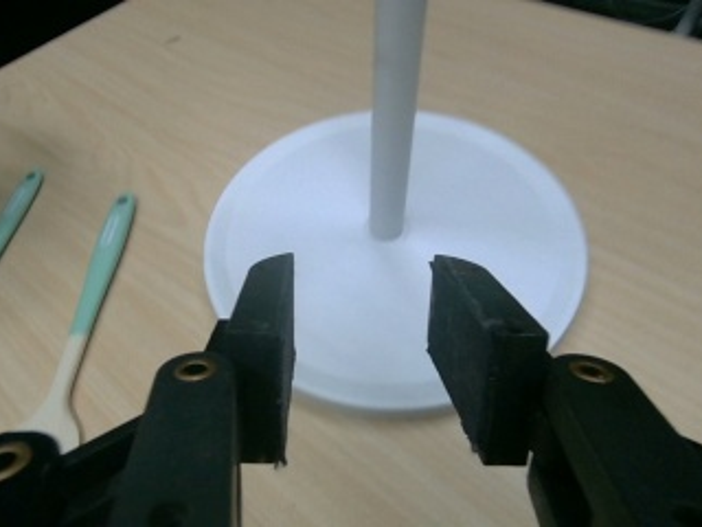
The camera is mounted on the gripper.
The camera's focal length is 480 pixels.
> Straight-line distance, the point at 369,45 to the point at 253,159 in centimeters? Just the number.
16.9
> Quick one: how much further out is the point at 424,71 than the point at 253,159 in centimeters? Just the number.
6.7
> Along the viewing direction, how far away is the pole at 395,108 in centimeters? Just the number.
19.8
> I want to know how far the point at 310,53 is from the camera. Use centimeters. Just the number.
40.2
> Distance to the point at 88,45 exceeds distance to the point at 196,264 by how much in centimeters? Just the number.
16.0
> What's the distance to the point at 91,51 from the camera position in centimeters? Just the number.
42.8
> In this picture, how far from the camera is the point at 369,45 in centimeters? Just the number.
40.4
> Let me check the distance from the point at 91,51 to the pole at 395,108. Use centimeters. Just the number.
37.3
